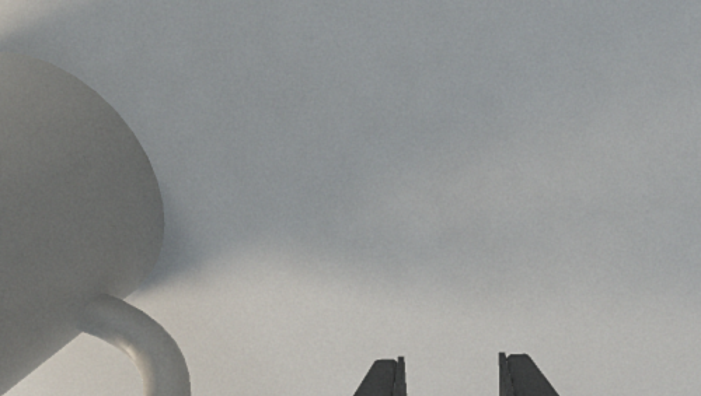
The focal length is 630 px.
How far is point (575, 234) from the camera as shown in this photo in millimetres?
139

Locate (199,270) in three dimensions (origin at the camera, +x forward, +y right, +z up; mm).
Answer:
(174, -40, -20)

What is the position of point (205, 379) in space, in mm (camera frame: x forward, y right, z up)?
(188, -42, -53)

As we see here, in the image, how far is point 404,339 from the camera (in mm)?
163

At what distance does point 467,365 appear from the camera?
0.524 feet

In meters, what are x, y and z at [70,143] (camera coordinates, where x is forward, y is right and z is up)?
(0.147, -0.060, 0.011)

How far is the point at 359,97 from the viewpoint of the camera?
0.14 metres

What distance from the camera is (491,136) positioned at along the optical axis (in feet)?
0.45

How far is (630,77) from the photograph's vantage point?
12.4 centimetres

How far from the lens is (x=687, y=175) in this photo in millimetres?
127

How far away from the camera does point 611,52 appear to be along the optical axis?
12.3 centimetres

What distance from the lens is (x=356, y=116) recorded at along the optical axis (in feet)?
0.48
